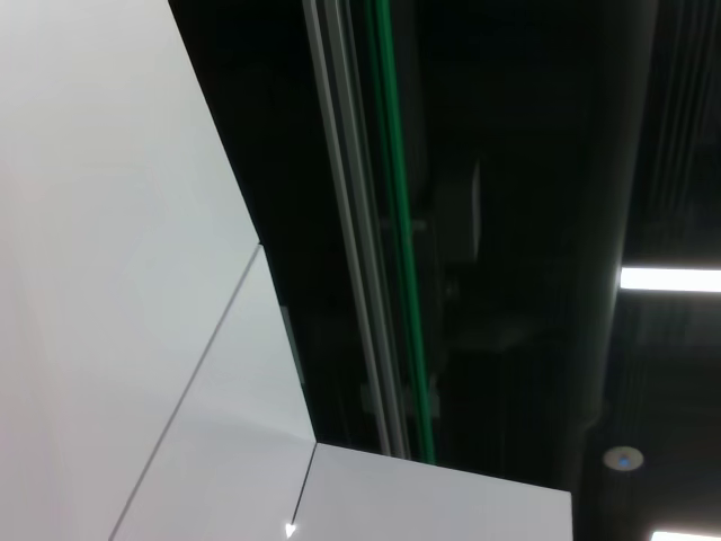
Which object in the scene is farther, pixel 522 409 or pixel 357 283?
pixel 522 409

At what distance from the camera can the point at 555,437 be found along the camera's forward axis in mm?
3269

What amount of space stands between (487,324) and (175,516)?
92.24 inches

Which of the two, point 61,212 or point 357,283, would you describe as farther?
point 357,283

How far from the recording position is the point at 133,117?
580 mm

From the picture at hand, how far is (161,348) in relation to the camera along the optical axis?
0.604m

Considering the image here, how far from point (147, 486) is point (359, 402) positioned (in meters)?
2.549

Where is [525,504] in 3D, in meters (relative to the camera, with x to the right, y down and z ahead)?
(0.252, 0.337, 1.009)

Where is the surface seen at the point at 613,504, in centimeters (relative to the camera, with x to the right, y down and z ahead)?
(131.0, 116.2, 348.9)

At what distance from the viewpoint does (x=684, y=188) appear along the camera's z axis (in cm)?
223.4

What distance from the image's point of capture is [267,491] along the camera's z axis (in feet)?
2.808

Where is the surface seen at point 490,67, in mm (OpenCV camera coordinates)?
(420, -633, 2111)

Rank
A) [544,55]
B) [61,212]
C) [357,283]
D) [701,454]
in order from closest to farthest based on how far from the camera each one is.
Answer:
[61,212] < [544,55] < [357,283] < [701,454]

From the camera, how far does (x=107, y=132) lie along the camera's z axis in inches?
21.43

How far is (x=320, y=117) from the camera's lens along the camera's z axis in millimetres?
2169

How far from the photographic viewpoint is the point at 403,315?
275.4 centimetres

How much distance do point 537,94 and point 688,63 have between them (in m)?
0.418

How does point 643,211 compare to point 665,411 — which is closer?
point 643,211

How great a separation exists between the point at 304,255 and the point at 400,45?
88.6 centimetres

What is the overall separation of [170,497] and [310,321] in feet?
7.362

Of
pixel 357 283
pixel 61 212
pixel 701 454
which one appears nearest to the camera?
pixel 61 212

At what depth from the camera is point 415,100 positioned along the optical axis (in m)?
2.181

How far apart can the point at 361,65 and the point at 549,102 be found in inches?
23.69
